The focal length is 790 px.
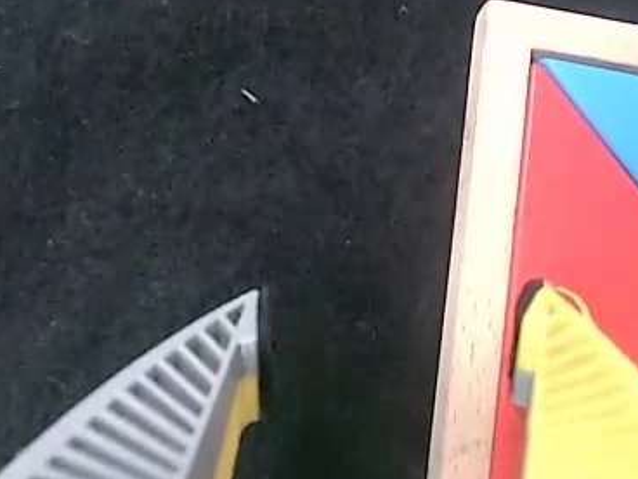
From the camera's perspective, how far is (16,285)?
0.15 m

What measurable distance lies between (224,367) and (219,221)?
5.1 centimetres

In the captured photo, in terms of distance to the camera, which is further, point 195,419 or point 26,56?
point 26,56

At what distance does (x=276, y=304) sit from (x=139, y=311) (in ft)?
0.09

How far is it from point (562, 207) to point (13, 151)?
11.1 cm

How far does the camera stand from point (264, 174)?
0.16 m

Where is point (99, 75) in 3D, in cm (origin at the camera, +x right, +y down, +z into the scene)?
(-4.6, -3.4, 16.2)

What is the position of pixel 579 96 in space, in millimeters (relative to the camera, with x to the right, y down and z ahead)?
(55, -30, 165)

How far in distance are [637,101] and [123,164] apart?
0.353 ft

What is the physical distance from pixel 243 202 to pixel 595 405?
83 millimetres

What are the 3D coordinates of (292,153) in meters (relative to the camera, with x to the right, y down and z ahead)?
(-0.006, -0.018, 0.164)

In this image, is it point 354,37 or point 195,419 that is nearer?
point 195,419

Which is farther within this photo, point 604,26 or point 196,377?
point 604,26

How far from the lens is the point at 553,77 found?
0.541 feet

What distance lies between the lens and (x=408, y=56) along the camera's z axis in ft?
0.56

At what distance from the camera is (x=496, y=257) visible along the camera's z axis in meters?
0.16

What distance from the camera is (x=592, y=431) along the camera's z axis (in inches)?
3.80

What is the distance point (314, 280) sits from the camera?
161 millimetres

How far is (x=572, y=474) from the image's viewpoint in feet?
0.29

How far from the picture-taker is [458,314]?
0.16 meters
